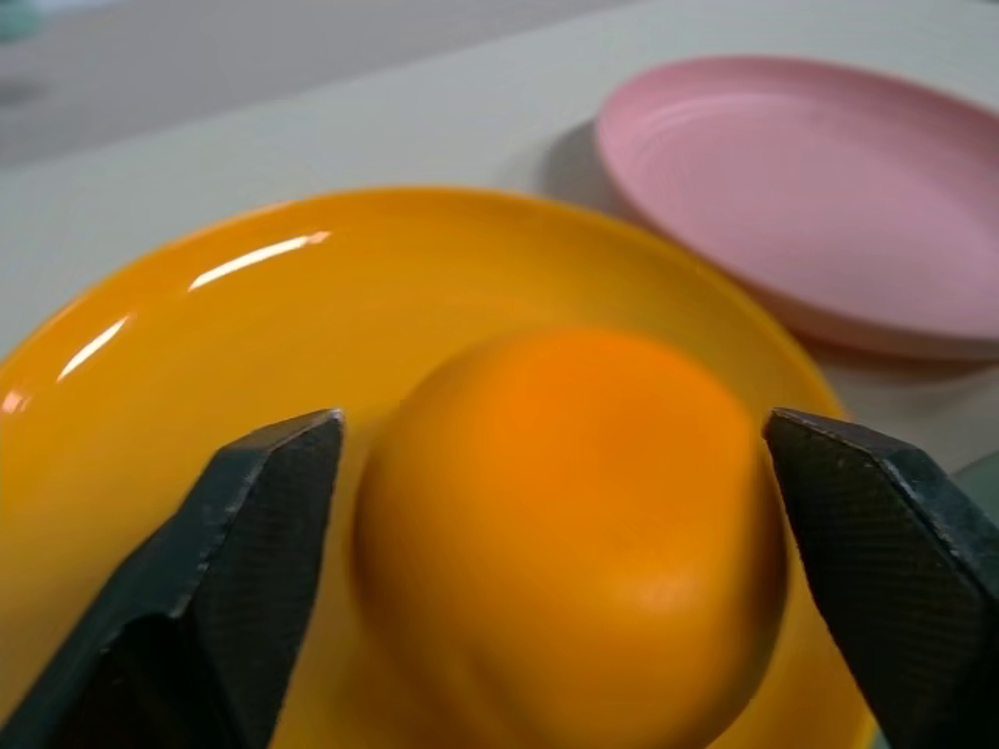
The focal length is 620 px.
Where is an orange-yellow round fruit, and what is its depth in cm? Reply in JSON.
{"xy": [568, 531], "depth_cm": 7.7}
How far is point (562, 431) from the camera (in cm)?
8.8
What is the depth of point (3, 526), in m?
0.13
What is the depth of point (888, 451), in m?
0.07
